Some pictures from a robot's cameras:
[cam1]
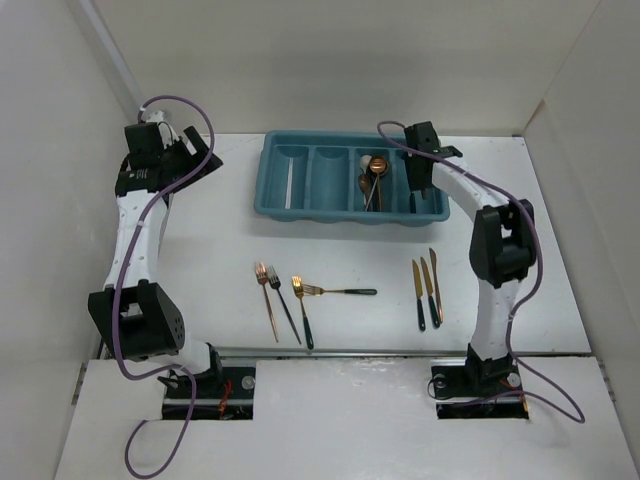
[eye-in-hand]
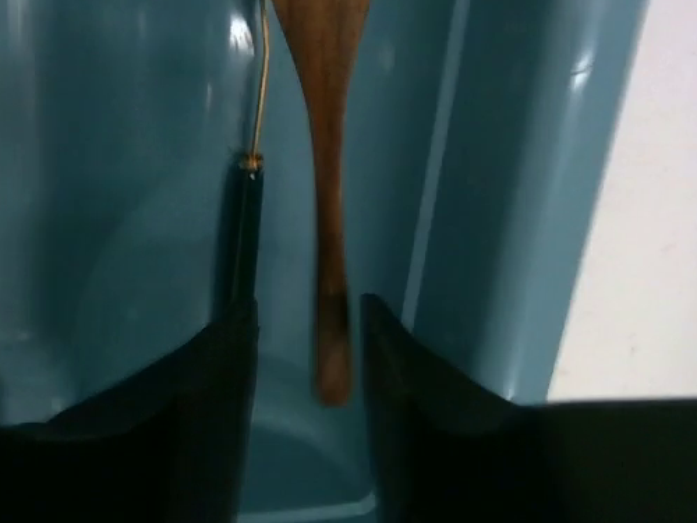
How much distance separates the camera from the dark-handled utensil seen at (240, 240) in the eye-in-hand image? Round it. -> Approx. 0.20 metres.
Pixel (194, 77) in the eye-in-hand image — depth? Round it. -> Approx. 0.18 metres.
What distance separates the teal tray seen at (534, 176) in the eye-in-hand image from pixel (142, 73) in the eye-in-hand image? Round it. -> Approx. 0.12 metres.
